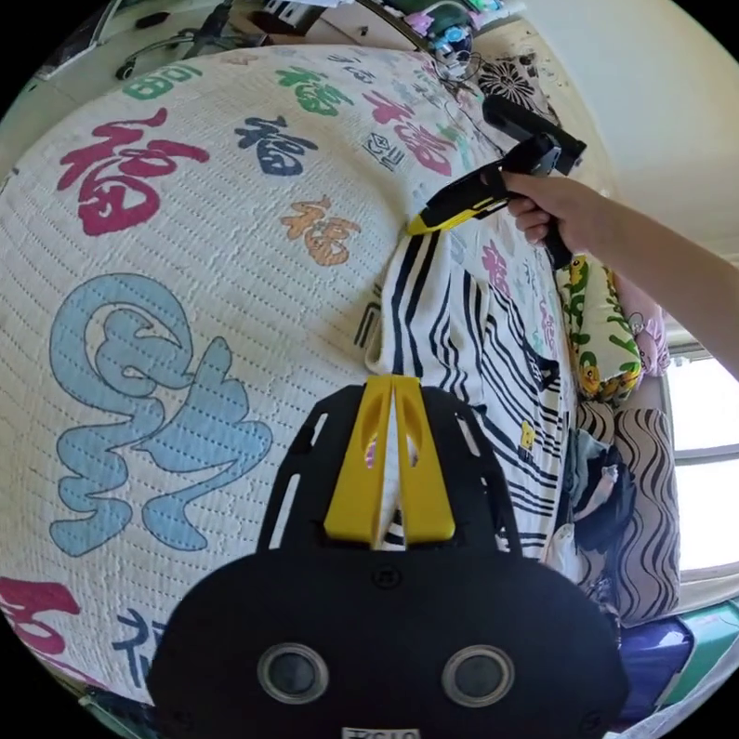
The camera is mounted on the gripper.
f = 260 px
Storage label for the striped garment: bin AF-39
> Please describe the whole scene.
A black gripper with yellow jaws is over a bed covered by a white quilted spread with colorful characters on it. A black and white striped garment lies on the bed, and a person's hand holds a second gripper near its edge. Pillows and other fabric items are along the side of the bed by a bright window.
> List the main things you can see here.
Bed, quilted bedspread, striped garment, two grippers, hand, pillows, window
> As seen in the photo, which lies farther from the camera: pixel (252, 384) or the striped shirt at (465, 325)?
The striped shirt at (465, 325).
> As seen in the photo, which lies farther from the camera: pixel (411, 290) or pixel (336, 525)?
Pixel (411, 290).
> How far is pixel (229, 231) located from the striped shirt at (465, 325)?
256 mm.
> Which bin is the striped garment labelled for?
Bin AF-39
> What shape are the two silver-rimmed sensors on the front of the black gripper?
They are round.
